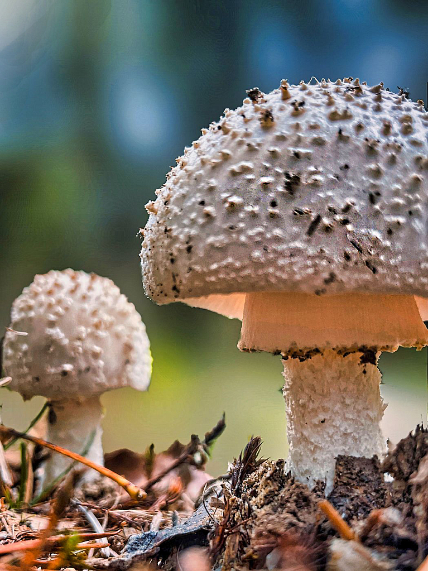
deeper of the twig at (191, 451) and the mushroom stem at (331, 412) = the twig
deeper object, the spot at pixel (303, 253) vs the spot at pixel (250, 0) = the spot at pixel (250, 0)
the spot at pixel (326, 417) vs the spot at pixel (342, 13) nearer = the spot at pixel (326, 417)
